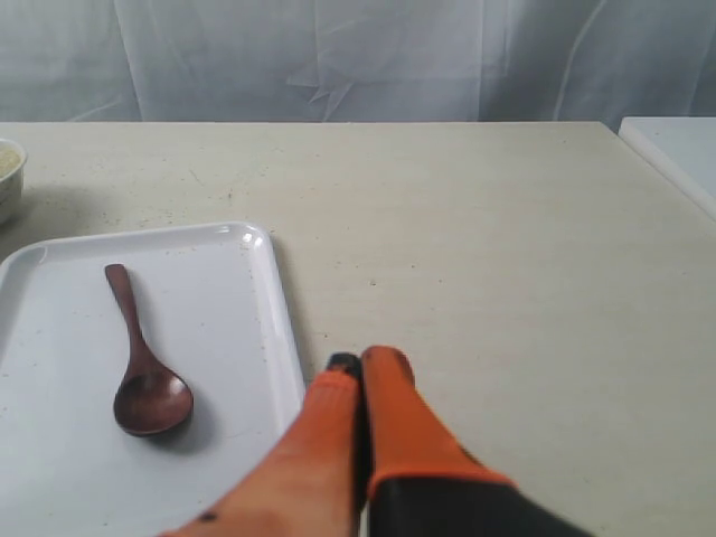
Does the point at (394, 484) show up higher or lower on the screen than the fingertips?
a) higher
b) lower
b)
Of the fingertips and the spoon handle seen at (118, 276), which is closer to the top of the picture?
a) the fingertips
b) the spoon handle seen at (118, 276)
b)
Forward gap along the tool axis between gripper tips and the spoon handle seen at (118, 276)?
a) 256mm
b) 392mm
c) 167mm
a)
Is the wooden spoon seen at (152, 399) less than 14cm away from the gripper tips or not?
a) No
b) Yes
a)
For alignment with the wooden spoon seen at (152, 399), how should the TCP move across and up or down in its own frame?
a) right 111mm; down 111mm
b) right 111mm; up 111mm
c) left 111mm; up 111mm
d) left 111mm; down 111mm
d)
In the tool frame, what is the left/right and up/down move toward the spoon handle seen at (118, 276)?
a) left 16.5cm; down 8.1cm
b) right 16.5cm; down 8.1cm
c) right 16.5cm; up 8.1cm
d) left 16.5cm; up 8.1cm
a)
